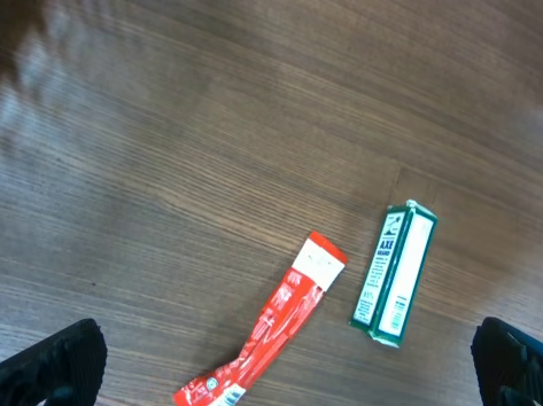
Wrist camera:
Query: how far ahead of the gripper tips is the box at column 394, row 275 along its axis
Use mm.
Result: ~139 mm
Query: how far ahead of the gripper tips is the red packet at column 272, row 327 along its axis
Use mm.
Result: ~117 mm
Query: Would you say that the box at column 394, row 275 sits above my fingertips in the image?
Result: yes
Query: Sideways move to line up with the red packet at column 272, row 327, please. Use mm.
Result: left: 12 mm
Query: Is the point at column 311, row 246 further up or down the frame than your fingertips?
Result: up
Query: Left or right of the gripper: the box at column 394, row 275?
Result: right
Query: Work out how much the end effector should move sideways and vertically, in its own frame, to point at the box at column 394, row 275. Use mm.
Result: right: 71 mm; down: 83 mm
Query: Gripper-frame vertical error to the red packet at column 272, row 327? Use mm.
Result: down: 109 mm
